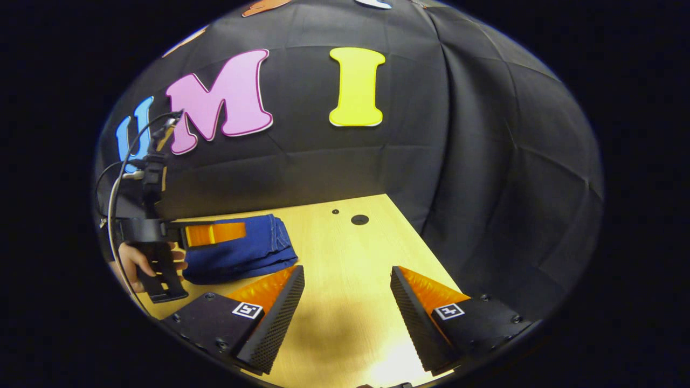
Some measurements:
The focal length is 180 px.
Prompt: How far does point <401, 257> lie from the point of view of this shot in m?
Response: approximately 0.387 m

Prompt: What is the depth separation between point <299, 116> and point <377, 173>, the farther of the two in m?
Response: approximately 0.184 m

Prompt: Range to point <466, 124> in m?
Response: approximately 0.450 m

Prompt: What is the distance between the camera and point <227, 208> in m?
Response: approximately 0.560 m

